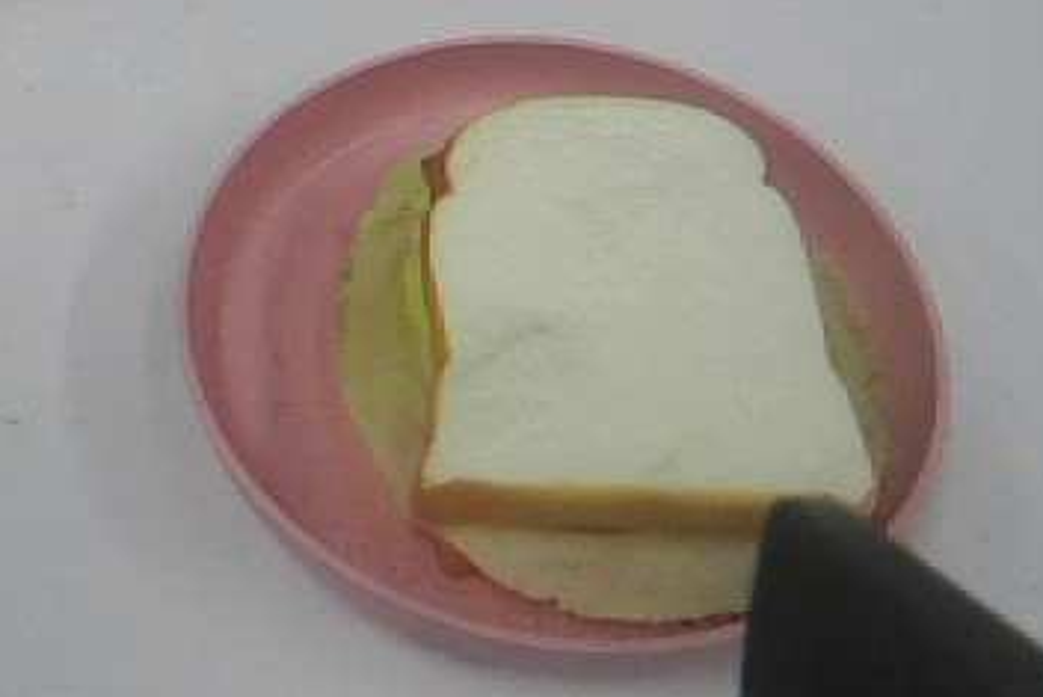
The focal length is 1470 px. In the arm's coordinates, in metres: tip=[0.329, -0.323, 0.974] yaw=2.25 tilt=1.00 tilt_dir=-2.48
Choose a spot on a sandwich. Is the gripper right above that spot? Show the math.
Sandwich: pixel (638, 312)
Where the gripper would land: below the picture
Gap right in the picture ≈ 0.093 m
Gap up in the picture ≈ 0.164 m
Picture right, in the arm's axes = (cos(yaw), sin(yaw)) = (cos(2.25), sin(2.25)) = (-0.628, 0.778)
Picture up, in the arm's axes = (-sin(yaw), cos(yaw)) = (-0.778, -0.628)
Move = gap right × picture right + gap up × picture up = 0.093 × (-0.628, 0.778) + 0.164 × (-0.778, -0.628) = (-0.186, -0.031) m
Goal = tip + move = (0.329, -0.323) + (-0.186, -0.031) = (0.143, -0.354) m
Length of the move = √((-0.186)² + (-0.031)²) = 0.189 m
Lined up (within 0.02 m)? 0.189 ≥ 0.02, so no
